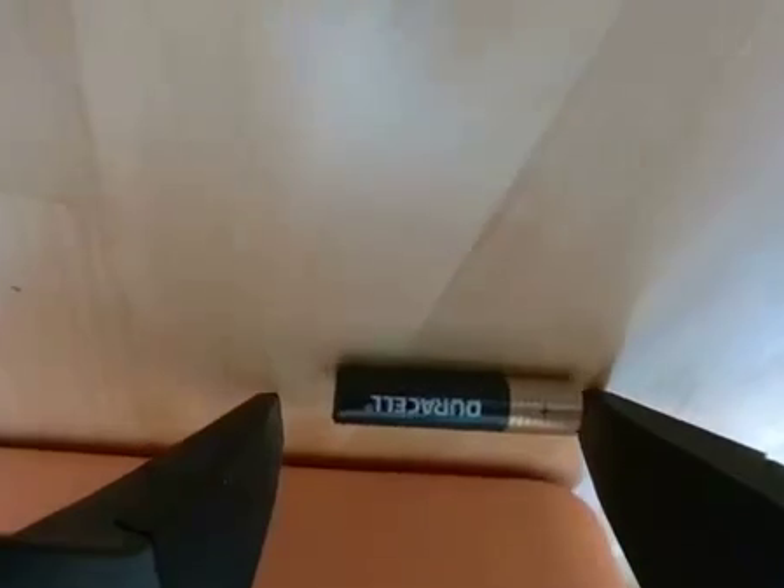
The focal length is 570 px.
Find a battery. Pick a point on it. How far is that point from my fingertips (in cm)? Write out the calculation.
Where the fingertips would meet: at (430, 414), depth ≈ 10.9 cm
Battery: at (386, 395), depth ≈ 10.0 cm
Forward = object depth - fingertip depth = 10.0 - 10.9 = -0.9 cm
Right of the fingertips ≈ -0.9 cm
Down from the fingertips ≈ -0.5 cm
Total distance = √(forward² + right² + down²) = √((-0.9)² + (-0.9)² + (-0.5)²) = 1.4 cm
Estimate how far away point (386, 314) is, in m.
0.094
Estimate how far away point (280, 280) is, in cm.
8.7
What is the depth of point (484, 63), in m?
0.062
